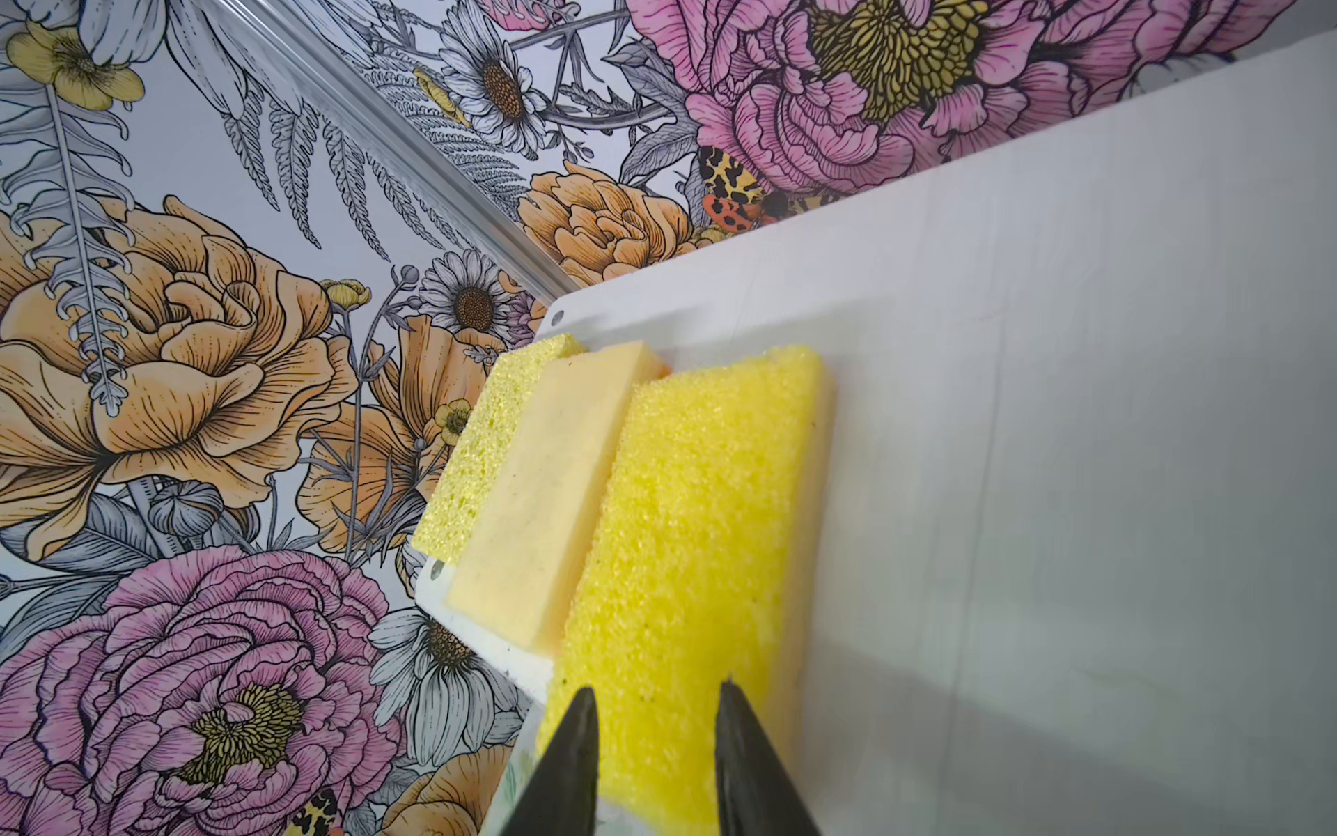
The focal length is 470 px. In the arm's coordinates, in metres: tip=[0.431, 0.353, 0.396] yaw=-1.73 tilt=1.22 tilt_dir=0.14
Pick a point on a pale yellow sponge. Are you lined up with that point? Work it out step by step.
Pale yellow sponge: at (689, 607)
Going straight down, the gripper lands at: (699, 722)
Gap right in the image ~ -0.001 m
Gap up in the image ~ 0.024 m
Image right, in the arm's axes = (cos(yaw), sin(yaw)) = (cos(-1.73), sin(-1.73)) = (-0.159, -0.987)
Image up, in the arm's axes = (-sin(yaw), cos(yaw)) = (0.987, -0.159)
Move = gap right * image right + gap up * image up = -0.001 * (-0.159, -0.987) + 0.024 * (0.987, -0.159) = (0.024, -0.003) m
Target = tip + move = (0.431, 0.353) + (0.024, -0.003) = (0.455, 0.350) m
Distance to move = sqrt(0.024**2 + (-0.003)**2) = 0.024 m
Lined up (within 0.02 m)? 0.024 >= 0.02, so no
